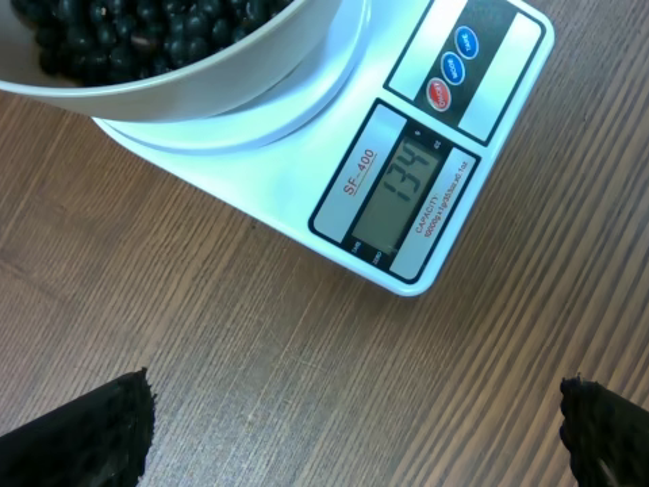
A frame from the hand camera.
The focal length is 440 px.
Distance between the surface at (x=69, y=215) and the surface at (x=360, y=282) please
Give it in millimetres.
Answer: 150 millimeters
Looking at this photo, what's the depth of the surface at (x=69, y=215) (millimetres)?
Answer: 232 millimeters
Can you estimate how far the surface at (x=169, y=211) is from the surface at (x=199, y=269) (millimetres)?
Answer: 33 millimeters
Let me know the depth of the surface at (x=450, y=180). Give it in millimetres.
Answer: 198 millimeters
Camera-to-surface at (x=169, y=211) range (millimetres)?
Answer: 228 millimeters
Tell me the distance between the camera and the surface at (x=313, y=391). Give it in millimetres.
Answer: 213 millimeters
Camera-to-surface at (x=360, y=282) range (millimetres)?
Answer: 216 millimeters
